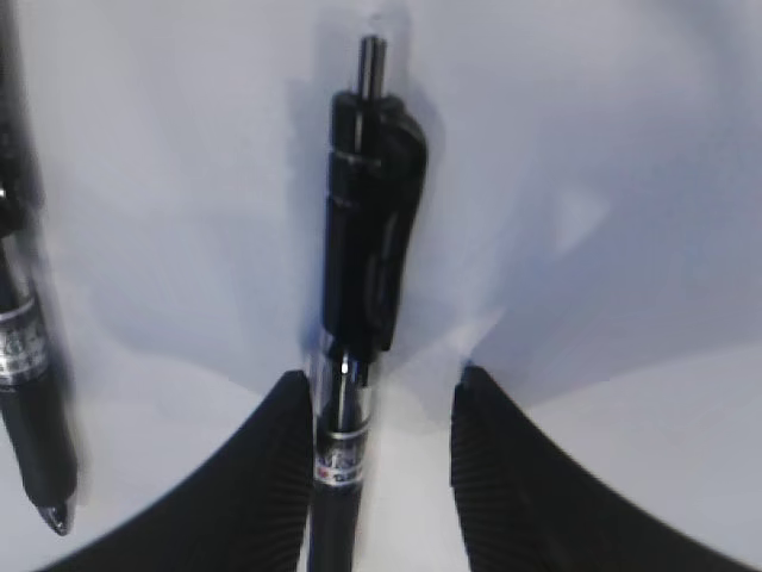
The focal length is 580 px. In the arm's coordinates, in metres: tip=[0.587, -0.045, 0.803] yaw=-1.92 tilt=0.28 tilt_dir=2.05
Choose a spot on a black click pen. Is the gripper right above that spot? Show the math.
Black click pen: pixel (376, 163)
Where the gripper would land: (378, 386)
Offset right in the picture ~ 0.000 m
Offset up in the picture ~ 0.051 m
Picture right, in the arm's axes = (cos(yaw), sin(yaw)) = (cos(-1.92), sin(-1.92)) = (-0.342, -0.940)
Picture up, in the arm's axes = (-sin(yaw), cos(yaw)) = (0.940, -0.342)
Move = offset right * picture right + offset up * picture up = 0.000 * (-0.342, -0.940) + 0.051 * (0.940, -0.342) = (0.048, -0.017) m
Target = tip + move = (0.587, -0.045) + (0.048, -0.017) = (0.635, -0.062) m
Distance to move = sqrt(0.048**2 + (-0.017)**2) = 0.051 m
Lined up (within 0.02 m)? 0.051 >= 0.02, so no
